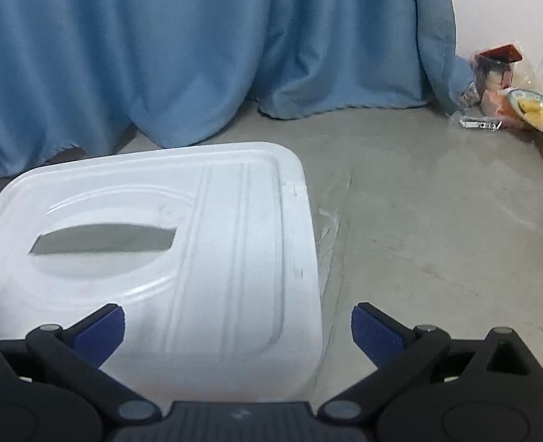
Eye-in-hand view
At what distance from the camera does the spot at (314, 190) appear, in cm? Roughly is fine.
56 centimeters

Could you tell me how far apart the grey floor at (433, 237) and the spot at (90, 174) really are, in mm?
444 millimeters

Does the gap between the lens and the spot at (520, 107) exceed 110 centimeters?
no

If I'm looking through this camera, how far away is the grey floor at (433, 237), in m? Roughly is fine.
0.46 meters

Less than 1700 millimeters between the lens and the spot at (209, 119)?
yes

